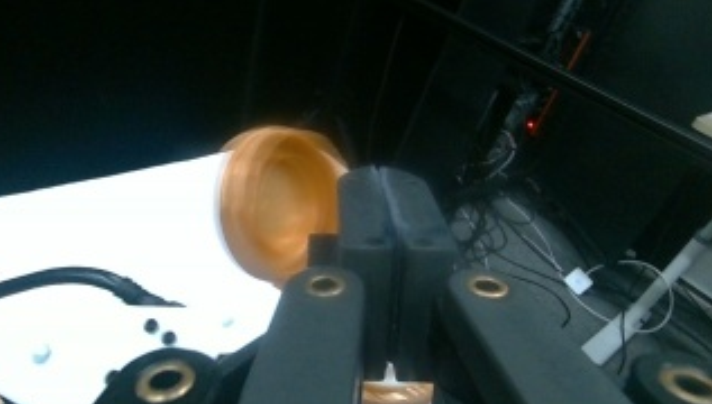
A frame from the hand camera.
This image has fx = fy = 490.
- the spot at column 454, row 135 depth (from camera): 5 ft
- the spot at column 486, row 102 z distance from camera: 5 ft
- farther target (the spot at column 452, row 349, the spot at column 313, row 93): the spot at column 313, row 93
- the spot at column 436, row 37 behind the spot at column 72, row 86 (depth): 1 ft
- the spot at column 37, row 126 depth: 3 ft
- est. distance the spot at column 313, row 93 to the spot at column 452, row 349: 5 ft
